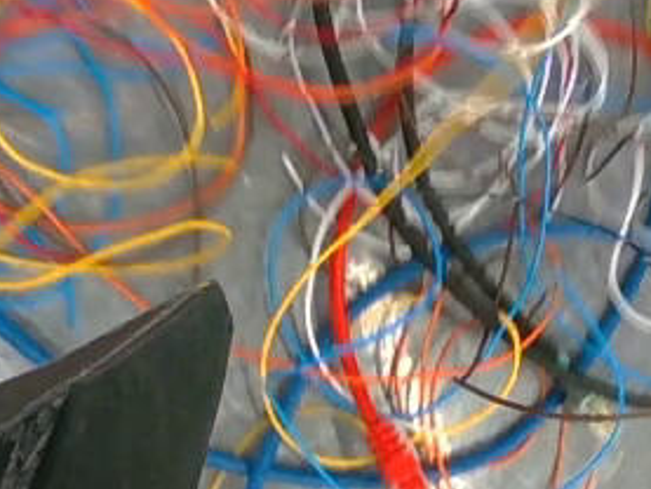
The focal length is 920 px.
### Estimate how far pixel x=457, y=31 lies from pixel x=111, y=191 in the physical scene. [centimeters] Format: JSON
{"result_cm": 14.9}

### how much further back is pixel x=398, y=384 compared to pixel x=146, y=417
[centimeters] Format: JSON
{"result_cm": 24.6}

### Estimate the distance between the camera and pixel x=111, y=191. [centimeters] Format: JSON
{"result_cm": 34.8}

### Along the viewing direction, how far away is pixel x=457, y=31? [centimeters] Format: JSON
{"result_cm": 37.6}

